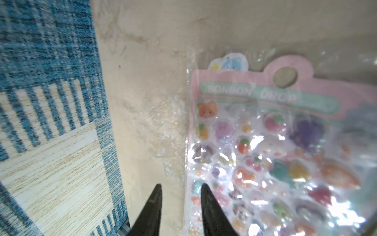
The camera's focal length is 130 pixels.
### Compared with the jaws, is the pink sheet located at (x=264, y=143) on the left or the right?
I'm going with right.

